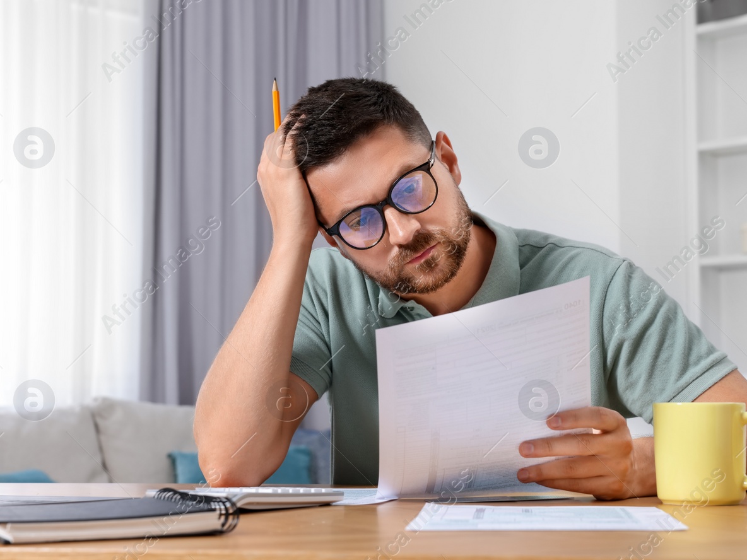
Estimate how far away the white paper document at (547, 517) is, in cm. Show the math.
Edges: (407, 524), (685, 524)
Real span ≈ 22.4 cm
Span in pixels = 685 - 407 = 278 px
Focal length ≈ 870 px
Depth = focal length · real span / span in pixels = 870 · 22.4 / 278 = 70.1 cm
